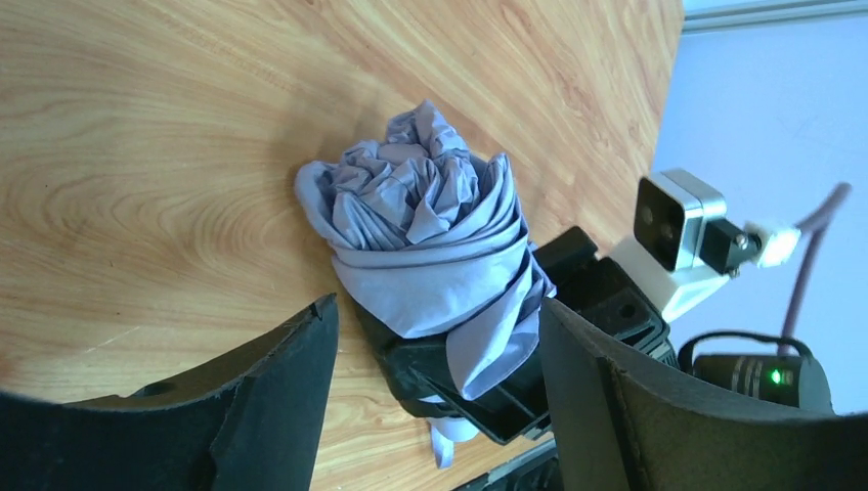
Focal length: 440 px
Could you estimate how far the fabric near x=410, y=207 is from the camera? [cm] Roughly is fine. The camera is 18 centimetres from the fabric near x=410, y=207.
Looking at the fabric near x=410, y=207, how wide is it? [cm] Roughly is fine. Something like 8 centimetres.
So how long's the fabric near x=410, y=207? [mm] Somewhere around 114 millimetres.
